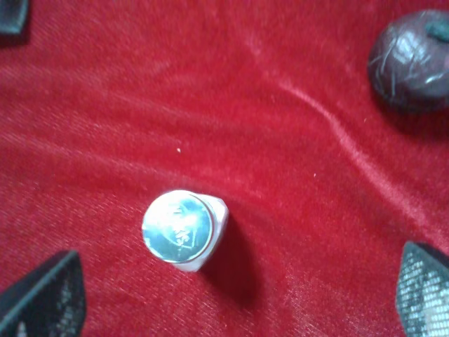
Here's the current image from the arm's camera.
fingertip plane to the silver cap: 6 centimetres
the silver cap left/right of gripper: Left
